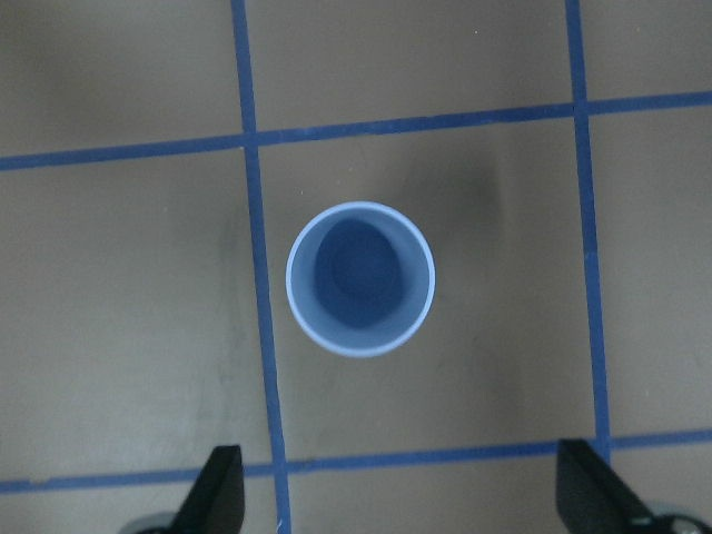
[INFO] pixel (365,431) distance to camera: 376 mm
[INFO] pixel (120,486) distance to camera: 381 mm
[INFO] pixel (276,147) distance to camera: 368 mm
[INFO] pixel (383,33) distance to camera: 362 mm
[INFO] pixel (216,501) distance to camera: 119 mm
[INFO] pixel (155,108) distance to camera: 368 mm
